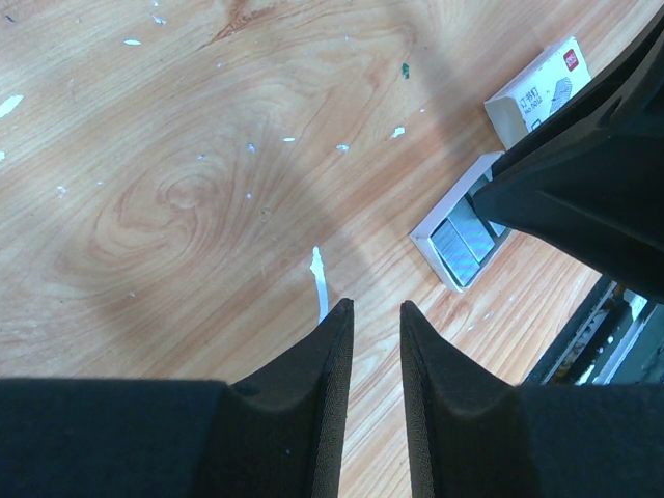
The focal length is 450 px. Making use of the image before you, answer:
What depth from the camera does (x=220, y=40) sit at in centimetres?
15.1

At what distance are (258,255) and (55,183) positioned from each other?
0.062 meters

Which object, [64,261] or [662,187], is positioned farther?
[64,261]

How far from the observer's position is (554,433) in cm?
3.0

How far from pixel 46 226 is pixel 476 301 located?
6.47 inches

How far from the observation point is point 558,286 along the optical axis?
22.4 centimetres

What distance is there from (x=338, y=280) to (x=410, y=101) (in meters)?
0.079

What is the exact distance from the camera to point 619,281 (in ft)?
0.451

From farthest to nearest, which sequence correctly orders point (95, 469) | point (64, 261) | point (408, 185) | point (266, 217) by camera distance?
point (408, 185) → point (266, 217) → point (64, 261) → point (95, 469)

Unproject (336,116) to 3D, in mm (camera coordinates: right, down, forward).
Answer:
(2, -50, 169)

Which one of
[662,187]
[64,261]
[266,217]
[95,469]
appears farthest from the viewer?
[266,217]

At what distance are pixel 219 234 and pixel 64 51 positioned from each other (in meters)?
0.067

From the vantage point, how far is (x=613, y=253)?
0.140 meters

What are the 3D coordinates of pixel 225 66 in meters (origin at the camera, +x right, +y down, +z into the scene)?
(-0.035, -0.060, 0.152)

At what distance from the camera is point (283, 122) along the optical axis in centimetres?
16.1

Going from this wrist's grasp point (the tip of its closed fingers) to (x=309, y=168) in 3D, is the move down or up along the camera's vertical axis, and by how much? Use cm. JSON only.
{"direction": "up", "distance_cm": 4.9}

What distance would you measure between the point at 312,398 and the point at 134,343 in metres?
0.095

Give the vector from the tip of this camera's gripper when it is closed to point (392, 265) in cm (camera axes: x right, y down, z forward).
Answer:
(1.0, -1.3, 3.3)

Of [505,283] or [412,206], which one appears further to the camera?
[505,283]

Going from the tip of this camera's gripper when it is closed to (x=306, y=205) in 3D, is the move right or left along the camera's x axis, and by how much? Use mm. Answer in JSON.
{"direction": "left", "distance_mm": 23}

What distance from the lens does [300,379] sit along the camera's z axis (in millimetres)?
83

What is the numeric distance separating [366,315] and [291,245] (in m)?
0.042

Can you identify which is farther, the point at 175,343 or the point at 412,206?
the point at 412,206

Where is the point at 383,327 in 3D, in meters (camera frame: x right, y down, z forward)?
(0.021, 0.032, 0.181)

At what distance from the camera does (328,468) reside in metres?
0.078

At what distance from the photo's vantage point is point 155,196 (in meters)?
0.145

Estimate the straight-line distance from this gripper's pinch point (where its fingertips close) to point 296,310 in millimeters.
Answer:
32
